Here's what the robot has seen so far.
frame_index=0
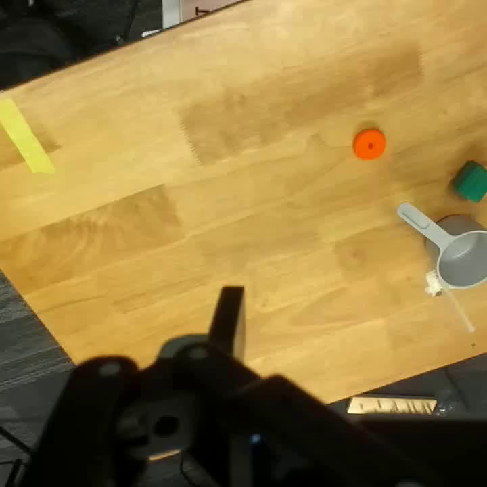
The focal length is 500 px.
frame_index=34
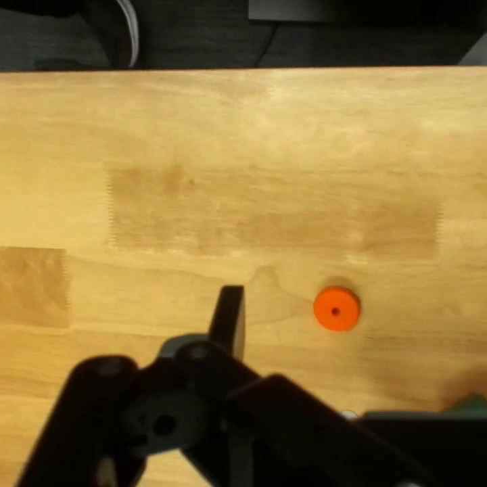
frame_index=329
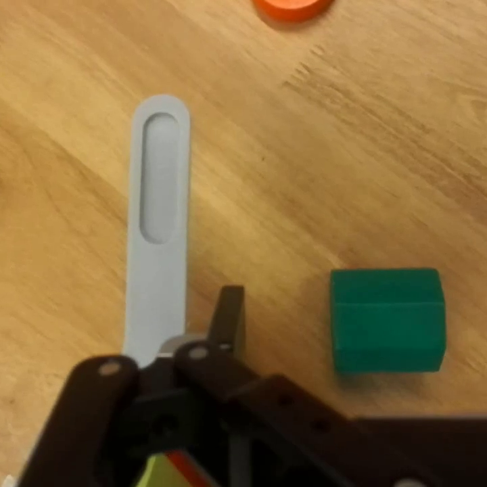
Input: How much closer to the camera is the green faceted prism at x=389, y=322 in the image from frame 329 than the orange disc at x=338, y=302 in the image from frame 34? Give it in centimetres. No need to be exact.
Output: 23 centimetres
